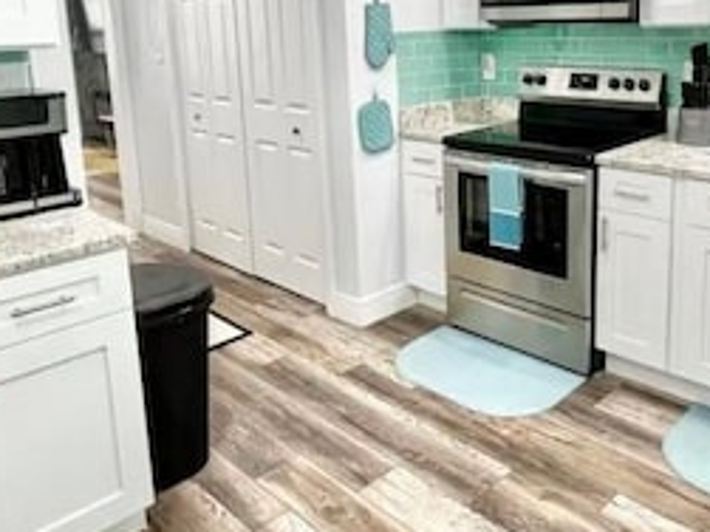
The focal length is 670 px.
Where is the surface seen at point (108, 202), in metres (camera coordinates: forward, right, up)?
(6.15, -1.92, 0.62)

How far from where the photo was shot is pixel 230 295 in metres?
3.90

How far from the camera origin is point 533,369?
2.83 m

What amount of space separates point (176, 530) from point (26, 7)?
153cm

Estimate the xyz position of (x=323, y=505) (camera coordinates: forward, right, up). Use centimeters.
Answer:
(228, -5, -69)

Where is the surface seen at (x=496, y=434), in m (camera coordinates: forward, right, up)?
(2.47, 0.53, -0.57)

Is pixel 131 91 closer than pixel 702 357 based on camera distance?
No

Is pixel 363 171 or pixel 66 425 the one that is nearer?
pixel 66 425

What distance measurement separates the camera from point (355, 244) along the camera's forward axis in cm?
331

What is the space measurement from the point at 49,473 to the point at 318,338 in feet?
4.88

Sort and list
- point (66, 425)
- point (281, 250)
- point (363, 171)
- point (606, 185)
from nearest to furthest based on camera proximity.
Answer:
point (66, 425)
point (606, 185)
point (363, 171)
point (281, 250)

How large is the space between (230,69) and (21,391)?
232cm

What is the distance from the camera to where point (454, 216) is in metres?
3.03

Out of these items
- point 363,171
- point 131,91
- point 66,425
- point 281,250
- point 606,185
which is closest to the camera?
point 66,425

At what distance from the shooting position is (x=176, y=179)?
4553mm

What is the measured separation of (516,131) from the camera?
118 inches

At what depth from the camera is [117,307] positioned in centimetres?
197

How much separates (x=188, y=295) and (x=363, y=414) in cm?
83

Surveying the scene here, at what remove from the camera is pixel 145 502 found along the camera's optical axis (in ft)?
7.13

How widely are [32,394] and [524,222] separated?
1.71m

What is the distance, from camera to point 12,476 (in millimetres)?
1932

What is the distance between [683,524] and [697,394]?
2.05 ft
